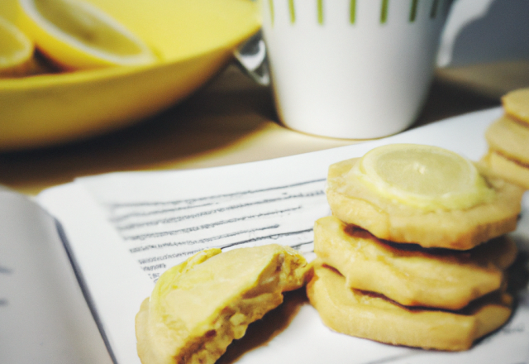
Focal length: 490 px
What's the camera's distance to the stack of cookies at pixel 414,248, in centimetres? Reply in plain English.
Answer:
It's about 15.3 cm away.
How broad is the stack of cookies at pixel 414,248, in centimetres? Reply in plain English.
Answer:
That'd be about 6.6 cm.
